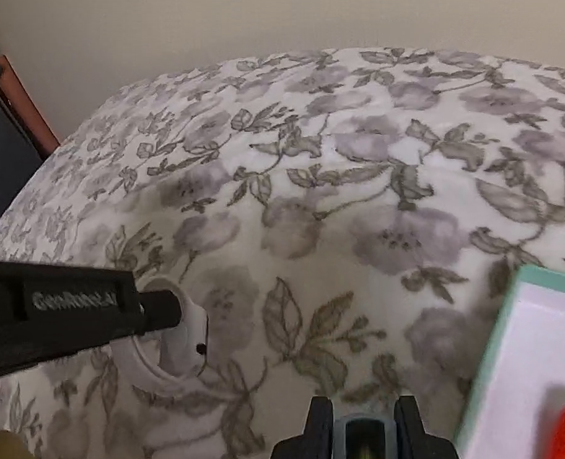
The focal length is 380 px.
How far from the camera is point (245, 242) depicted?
0.278m

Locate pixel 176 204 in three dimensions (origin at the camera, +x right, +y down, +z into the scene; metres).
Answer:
(-0.099, -0.026, 0.349)

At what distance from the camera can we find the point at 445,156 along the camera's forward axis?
0.258 metres

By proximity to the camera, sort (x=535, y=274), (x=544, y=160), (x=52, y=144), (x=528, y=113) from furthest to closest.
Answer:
1. (x=52, y=144)
2. (x=528, y=113)
3. (x=544, y=160)
4. (x=535, y=274)

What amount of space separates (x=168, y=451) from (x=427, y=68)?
1.367ft

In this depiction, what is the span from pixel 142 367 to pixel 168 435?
7.2 cm

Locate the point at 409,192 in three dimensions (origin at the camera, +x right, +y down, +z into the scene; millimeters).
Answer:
(86, -27, 250)

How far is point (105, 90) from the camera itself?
91.0cm

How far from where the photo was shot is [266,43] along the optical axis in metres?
0.547

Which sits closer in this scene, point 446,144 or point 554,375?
point 554,375

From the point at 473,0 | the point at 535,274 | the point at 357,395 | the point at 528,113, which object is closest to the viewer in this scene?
the point at 535,274

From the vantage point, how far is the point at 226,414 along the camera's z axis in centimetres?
19.5

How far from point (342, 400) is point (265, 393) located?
0.045 metres

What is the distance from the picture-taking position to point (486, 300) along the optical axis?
0.593 feet

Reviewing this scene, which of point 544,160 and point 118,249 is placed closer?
point 544,160

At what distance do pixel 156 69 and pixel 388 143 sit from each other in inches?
25.54

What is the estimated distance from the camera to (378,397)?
170 millimetres

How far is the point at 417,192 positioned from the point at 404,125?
8.8cm

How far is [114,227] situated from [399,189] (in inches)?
11.06

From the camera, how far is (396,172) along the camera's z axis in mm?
262

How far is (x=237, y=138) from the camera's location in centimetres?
38.8

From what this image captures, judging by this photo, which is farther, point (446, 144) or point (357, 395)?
point (446, 144)

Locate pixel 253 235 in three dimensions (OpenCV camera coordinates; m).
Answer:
(-0.022, 0.004, 0.280)
